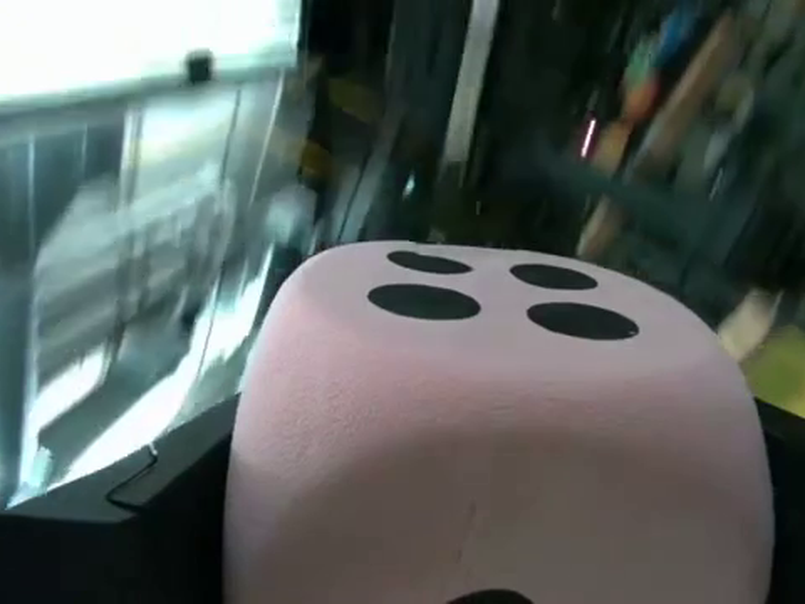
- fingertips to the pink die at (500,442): 5 centimeters.
